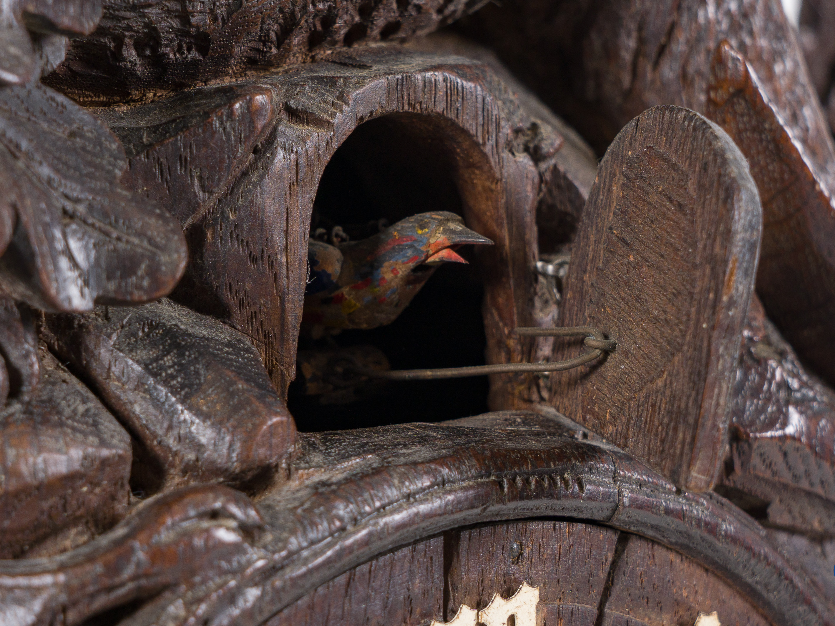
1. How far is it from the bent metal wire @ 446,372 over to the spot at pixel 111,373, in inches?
From the bent metal wire @ 446,372 to the spot at pixel 111,373 it is 2.3 inches.
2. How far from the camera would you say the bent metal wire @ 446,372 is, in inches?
Seen from the camera, the bent metal wire @ 446,372 lies at a depth of 7.8 inches.
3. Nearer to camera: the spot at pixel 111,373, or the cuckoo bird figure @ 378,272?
In this photo, of the spot at pixel 111,373 and the cuckoo bird figure @ 378,272, the one closer to the camera is the spot at pixel 111,373.
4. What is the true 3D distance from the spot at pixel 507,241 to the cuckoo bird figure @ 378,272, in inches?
The distance separating the spot at pixel 507,241 and the cuckoo bird figure @ 378,272 is roughly 1.0 inches.
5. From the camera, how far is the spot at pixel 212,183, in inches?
The camera depth at the spot at pixel 212,183 is 6.8 inches.
